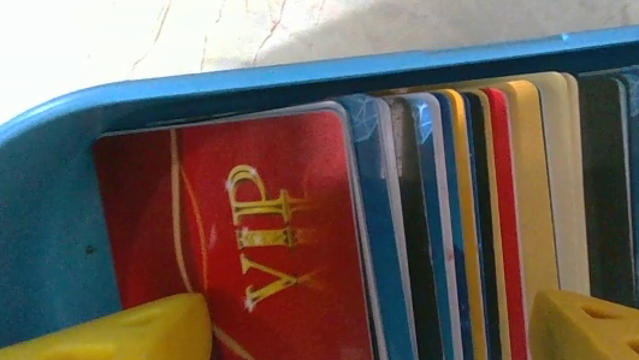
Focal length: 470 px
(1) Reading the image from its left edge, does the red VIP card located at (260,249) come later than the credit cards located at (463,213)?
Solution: No.
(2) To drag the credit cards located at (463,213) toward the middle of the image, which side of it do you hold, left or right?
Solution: Left.
